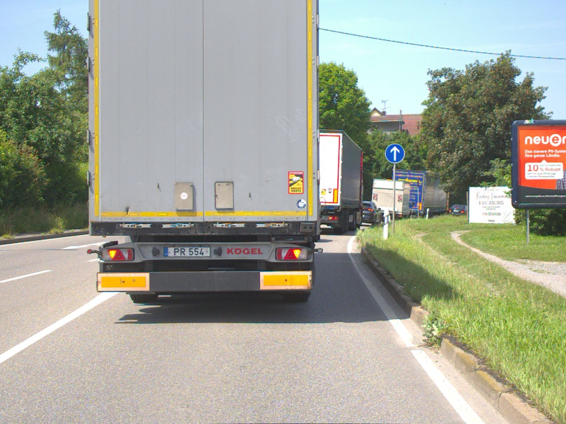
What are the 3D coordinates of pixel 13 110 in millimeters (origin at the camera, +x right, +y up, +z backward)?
(-9788, 3690, -44238)

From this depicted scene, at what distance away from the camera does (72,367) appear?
1036cm

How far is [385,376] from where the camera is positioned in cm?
983

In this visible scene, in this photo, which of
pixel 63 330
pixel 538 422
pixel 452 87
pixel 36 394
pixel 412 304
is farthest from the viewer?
pixel 452 87

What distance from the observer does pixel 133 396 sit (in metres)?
8.93

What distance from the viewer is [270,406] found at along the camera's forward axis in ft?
28.1

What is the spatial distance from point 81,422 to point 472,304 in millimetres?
6901

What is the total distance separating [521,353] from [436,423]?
1935 mm

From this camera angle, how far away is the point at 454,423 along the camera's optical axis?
7870mm

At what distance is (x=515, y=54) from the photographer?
6331 cm

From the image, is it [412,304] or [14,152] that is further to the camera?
[14,152]

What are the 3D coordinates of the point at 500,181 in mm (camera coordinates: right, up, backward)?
(10523, 1444, -58444)

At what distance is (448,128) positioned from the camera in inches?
2772

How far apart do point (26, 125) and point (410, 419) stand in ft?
119

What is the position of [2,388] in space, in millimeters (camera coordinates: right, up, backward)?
(-2156, -1344, -9342)

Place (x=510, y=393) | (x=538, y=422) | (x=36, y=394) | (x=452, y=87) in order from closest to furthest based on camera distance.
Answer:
1. (x=538, y=422)
2. (x=510, y=393)
3. (x=36, y=394)
4. (x=452, y=87)

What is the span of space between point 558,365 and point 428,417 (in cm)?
129

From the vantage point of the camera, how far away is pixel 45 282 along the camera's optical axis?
19.5 meters

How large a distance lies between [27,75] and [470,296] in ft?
110

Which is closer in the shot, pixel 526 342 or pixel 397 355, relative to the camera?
pixel 526 342

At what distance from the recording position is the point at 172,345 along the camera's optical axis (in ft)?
38.6

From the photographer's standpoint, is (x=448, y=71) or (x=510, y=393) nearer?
(x=510, y=393)

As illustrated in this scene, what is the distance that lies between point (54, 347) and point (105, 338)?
978 millimetres
